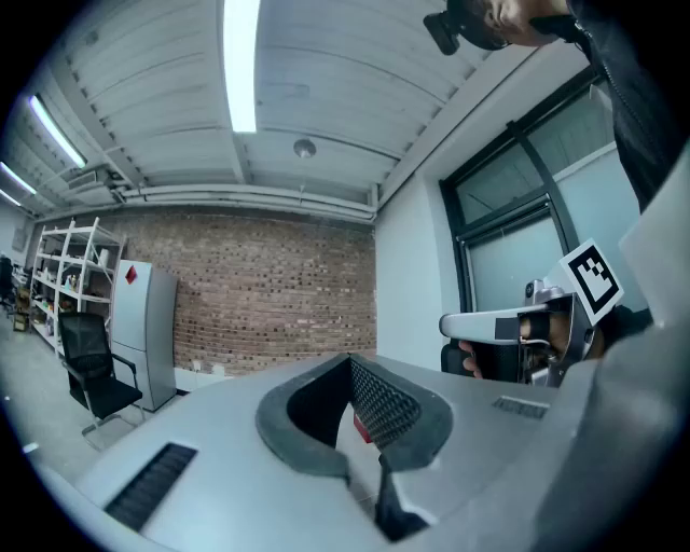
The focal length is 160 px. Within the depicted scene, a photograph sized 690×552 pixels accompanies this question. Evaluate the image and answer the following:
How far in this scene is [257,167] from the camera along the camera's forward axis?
1684 millimetres

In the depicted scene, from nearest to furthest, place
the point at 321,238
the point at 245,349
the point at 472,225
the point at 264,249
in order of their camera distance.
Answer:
the point at 472,225 → the point at 245,349 → the point at 264,249 → the point at 321,238

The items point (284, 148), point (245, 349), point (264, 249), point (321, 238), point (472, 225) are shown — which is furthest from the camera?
point (321, 238)

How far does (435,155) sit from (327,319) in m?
2.211

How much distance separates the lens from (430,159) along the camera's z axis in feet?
4.362

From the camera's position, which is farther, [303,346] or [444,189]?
[303,346]

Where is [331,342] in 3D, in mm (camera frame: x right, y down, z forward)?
(-203, 870, 1979)

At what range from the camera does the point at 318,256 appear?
215.3 centimetres

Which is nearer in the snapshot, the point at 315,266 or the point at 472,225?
the point at 472,225

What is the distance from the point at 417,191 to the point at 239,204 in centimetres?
217.9

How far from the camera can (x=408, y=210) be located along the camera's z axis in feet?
5.620

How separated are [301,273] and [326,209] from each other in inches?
34.91

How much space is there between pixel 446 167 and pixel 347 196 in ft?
4.466

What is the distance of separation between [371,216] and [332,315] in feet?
4.739

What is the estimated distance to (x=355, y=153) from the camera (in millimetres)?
1590

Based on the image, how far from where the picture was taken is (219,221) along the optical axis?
5.895ft

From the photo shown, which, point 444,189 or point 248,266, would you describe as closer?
point 444,189

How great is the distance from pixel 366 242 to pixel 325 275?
2.704ft

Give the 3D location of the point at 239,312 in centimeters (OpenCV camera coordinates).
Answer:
(-128.2, 45.0, 170.7)

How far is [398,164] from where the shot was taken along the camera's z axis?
66.26 inches

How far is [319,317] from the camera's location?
1999 mm

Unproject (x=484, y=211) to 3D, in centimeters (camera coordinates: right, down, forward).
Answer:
(132.8, -60.8, 123.9)

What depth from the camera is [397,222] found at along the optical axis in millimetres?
1921
